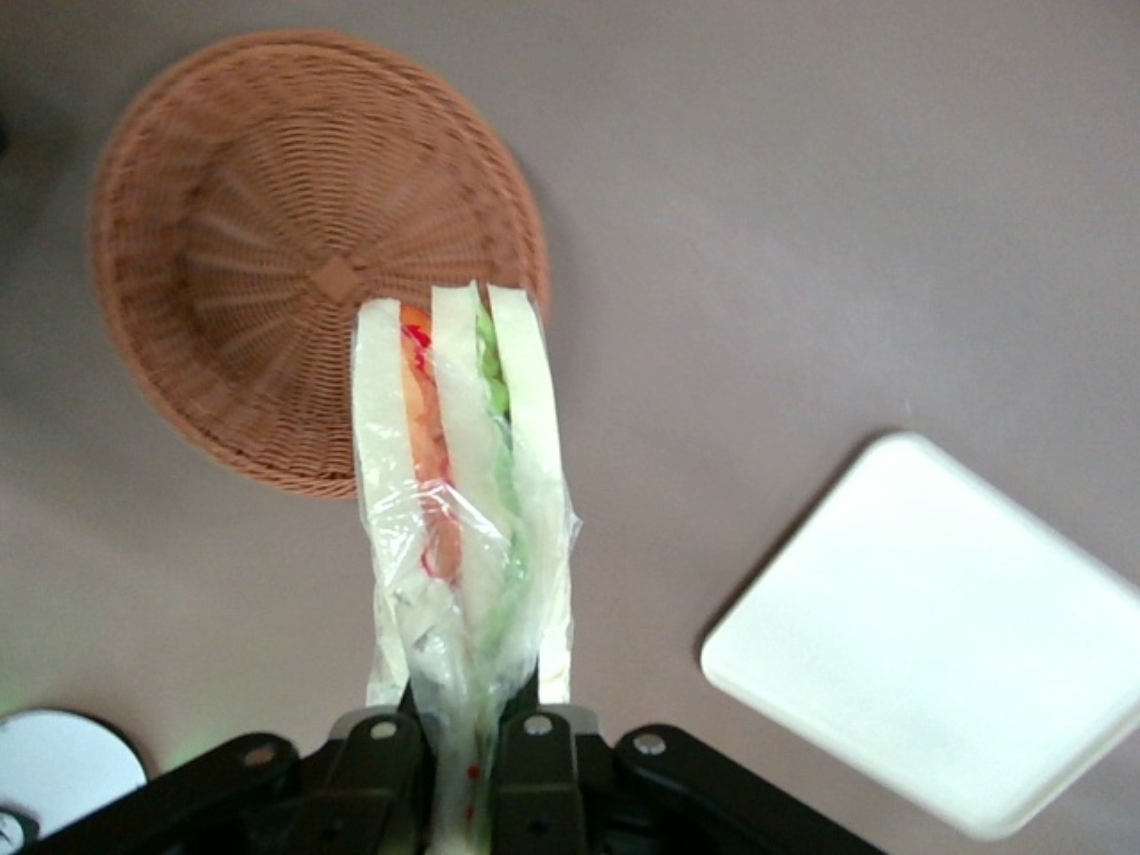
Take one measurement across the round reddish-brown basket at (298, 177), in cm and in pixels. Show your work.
Physical size ≈ 28.5 cm
Edge pixels: (144, 389), (458, 96)
Apparent size = √((458 − 144)² + (389 − 96)²) = 429 px
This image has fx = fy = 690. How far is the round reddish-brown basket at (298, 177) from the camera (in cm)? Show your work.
Depth = focal length × physical size ÷ apparent size = 690 × 28.5 ÷ 429 = 45.8 cm
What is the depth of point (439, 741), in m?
0.12
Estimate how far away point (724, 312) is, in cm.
50.7
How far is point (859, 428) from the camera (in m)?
0.54
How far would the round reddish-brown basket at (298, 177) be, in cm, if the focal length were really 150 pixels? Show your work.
Depth = focal length × physical size ÷ apparent size = 150 × 28.5 ÷ 429 = 10.0 cm
